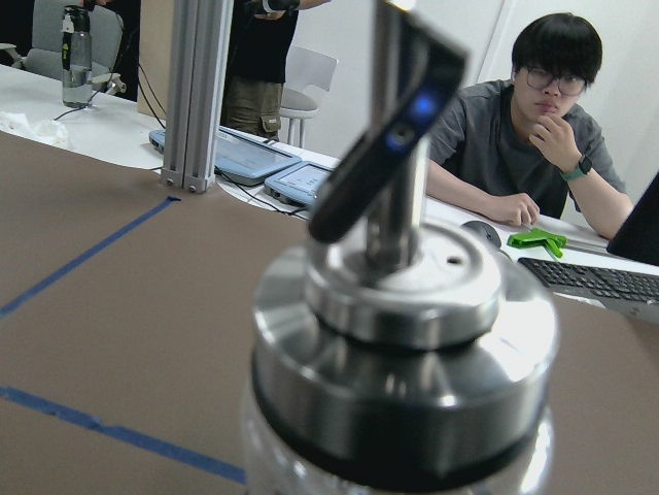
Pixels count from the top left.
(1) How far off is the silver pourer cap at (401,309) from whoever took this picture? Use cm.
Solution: 13.5 cm
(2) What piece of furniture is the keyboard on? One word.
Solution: Table
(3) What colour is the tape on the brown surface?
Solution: Blue
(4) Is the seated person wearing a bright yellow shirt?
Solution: No, the seated person's shirt is dark grey.
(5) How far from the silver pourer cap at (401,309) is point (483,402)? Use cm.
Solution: 3.4 cm
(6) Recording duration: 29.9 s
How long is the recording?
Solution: The recording is 29.9 s long.
